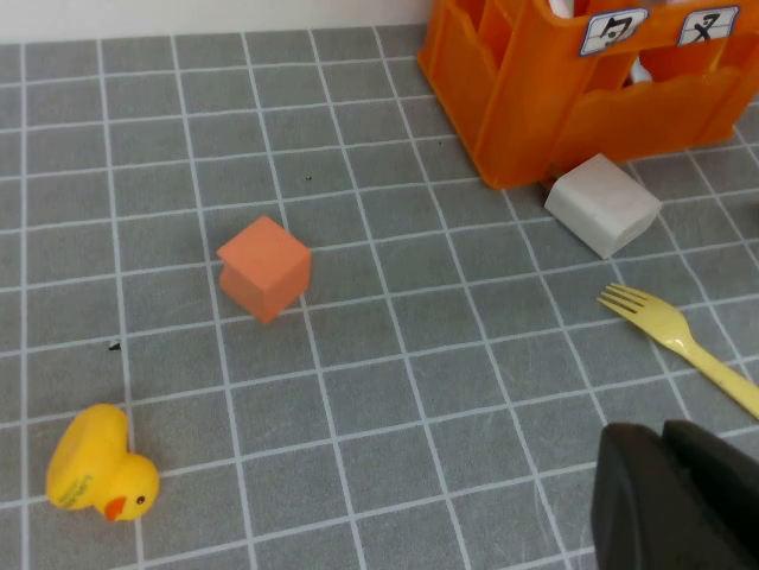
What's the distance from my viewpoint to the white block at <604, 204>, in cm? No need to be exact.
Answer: 45 centimeters
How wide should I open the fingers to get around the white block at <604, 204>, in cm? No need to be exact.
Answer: 6 centimeters
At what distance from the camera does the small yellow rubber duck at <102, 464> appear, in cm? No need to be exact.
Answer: 31 centimeters
